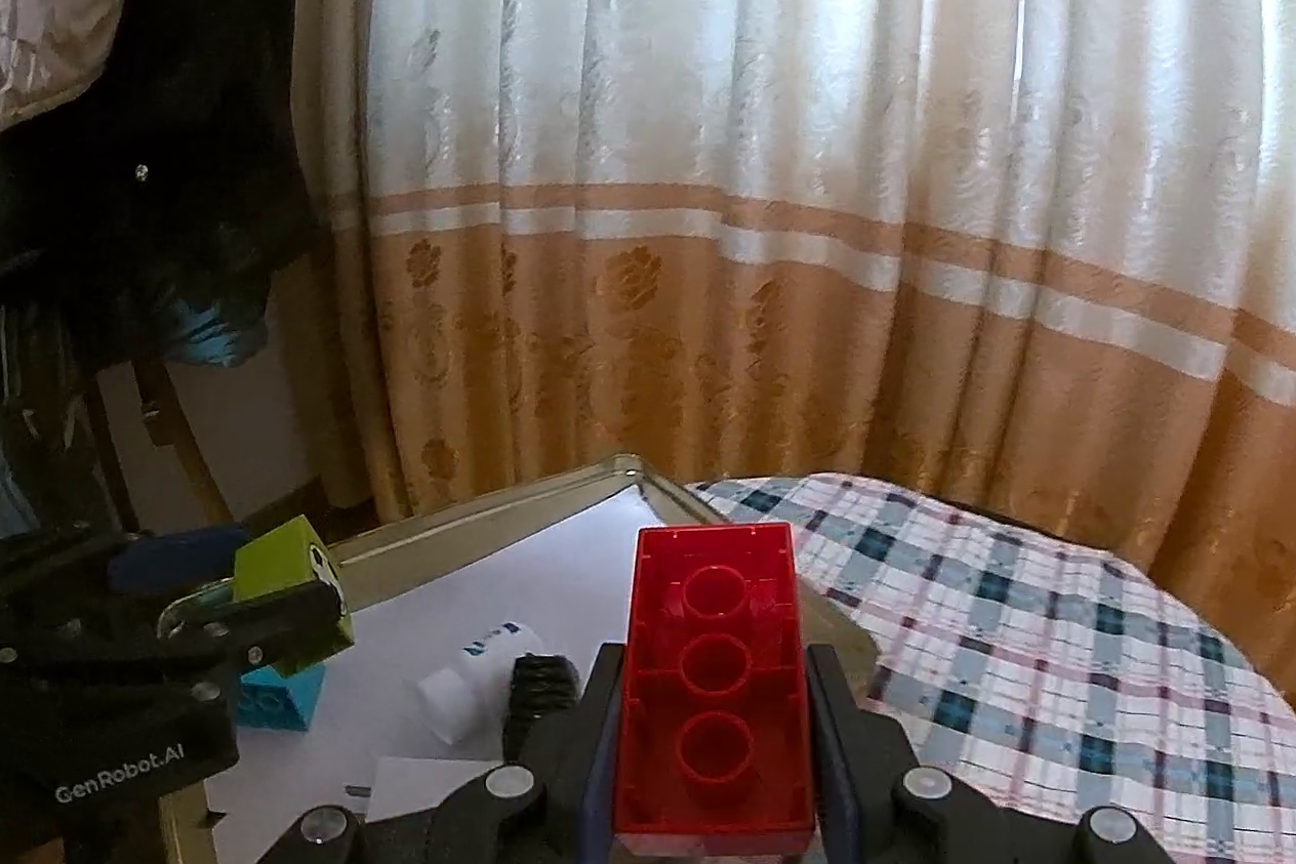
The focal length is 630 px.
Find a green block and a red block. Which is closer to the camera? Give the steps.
Green block: at (291, 553), depth ~ 16.7 cm
Red block: at (713, 776), depth ~ 9.6 cm
Compare the depths: 9.6 < 16.7
Closer to the camera: red block
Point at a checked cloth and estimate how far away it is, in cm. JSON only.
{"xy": [1038, 669], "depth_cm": 30.6}
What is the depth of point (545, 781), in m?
0.077
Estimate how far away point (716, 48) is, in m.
0.568
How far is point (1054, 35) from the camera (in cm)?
36.0
